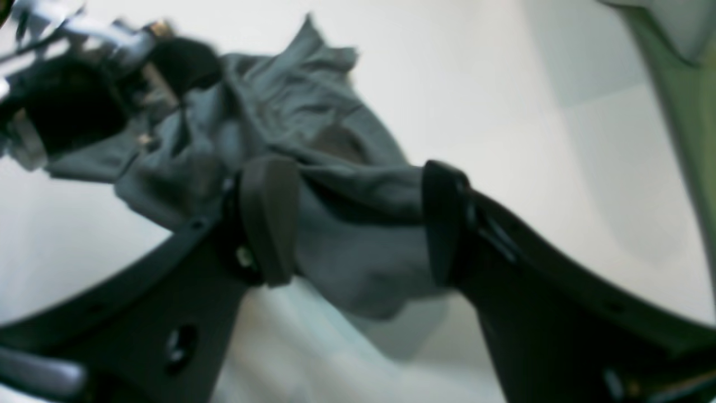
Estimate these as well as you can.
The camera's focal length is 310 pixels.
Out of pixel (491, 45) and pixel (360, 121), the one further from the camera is pixel (491, 45).
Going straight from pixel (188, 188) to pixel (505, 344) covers 280 mm.
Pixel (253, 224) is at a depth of 86 mm.
